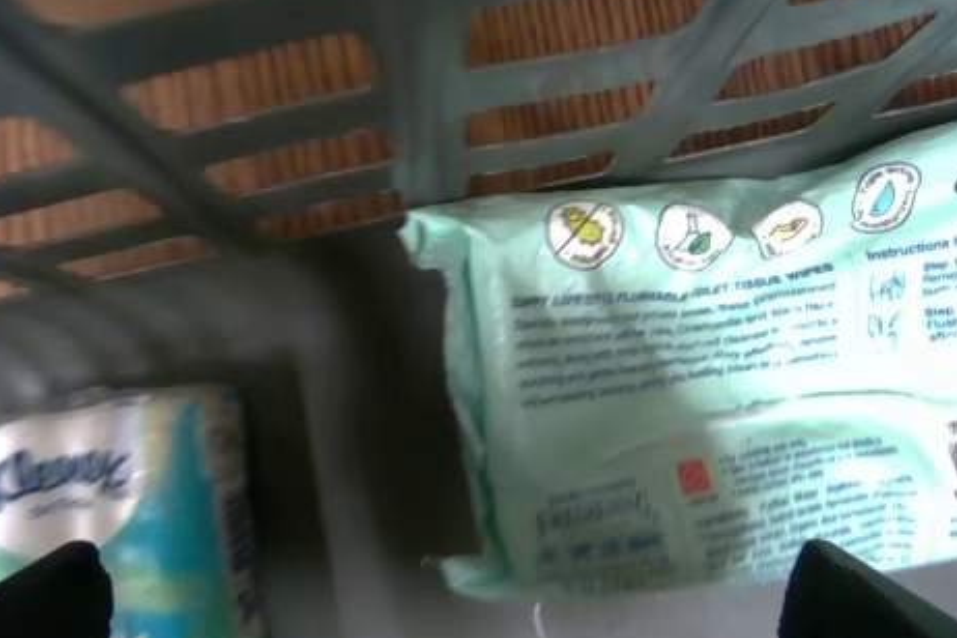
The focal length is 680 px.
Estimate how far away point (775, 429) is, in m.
0.113
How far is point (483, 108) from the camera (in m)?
0.089
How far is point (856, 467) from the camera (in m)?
0.113
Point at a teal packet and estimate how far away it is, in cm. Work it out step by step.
Location: (757, 363)
Endpoints: (735, 181), (785, 574)
Apparent size = √((785 - 735)² + (574 - 181)²) = 396 px
True size ≈ 6.7 cm
Distance from the camera = focal length × true size / apparent size = 680 × 6.7 / 396 = 11.5 cm
